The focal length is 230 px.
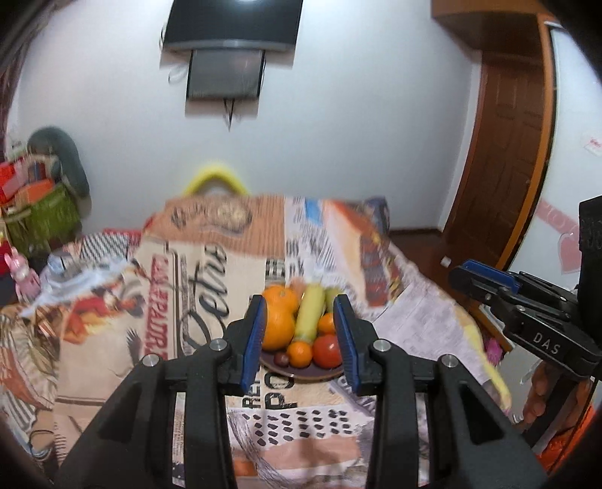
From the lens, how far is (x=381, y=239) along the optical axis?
0.651 m

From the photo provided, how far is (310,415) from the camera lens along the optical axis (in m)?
0.228

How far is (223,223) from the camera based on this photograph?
0.557 meters

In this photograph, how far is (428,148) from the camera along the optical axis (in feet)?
5.249

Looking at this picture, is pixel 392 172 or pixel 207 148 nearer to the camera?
pixel 207 148

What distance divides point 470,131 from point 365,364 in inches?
94.07

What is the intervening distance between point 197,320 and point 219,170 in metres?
1.103

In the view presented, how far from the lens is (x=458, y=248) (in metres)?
1.900

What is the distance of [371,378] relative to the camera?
0.212 feet

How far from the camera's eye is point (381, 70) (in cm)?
116.7

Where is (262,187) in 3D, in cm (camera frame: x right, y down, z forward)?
(-24.6, -34.0, 140.1)

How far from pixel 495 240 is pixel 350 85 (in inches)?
66.94

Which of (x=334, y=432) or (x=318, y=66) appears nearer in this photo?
(x=334, y=432)

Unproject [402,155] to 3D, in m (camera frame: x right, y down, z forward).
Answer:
(0.773, -0.664, 1.570)

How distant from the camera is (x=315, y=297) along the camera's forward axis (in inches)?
14.20

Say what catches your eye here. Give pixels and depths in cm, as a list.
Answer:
- fruits [301,327]: 32.0 cm
- dark plate [301,372]: 27.6 cm

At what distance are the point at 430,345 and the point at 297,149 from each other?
4.178 feet

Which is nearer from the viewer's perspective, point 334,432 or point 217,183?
point 334,432
